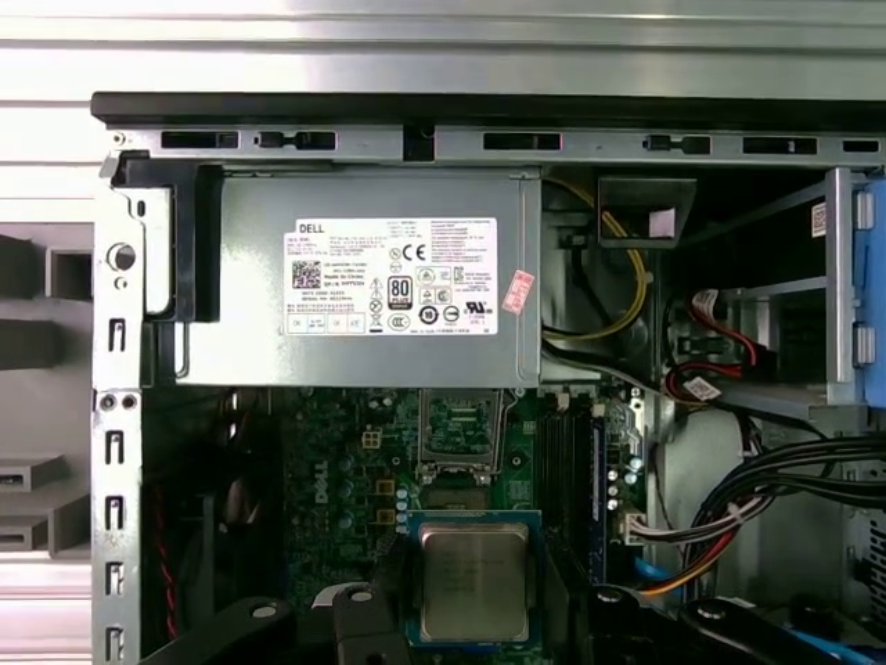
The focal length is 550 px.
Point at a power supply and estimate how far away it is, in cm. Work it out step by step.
Pixel: (360, 279)
Endpoints: (221, 276), (519, 278)
Span in pixels = sqrt((519 - 221)^2 + (278 - 276)^2) = 298 px
True span ≈ 10.8 cm
Distance from the camera = focal length * true span / span in pixels = 550 * 10.8 / 298 = 19.9 cm
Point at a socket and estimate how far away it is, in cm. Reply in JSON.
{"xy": [461, 430], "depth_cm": 34.1}
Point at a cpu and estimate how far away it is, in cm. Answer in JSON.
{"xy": [474, 581], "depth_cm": 14.9}
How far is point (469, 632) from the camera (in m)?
0.15
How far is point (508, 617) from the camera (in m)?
0.15
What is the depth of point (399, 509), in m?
0.33
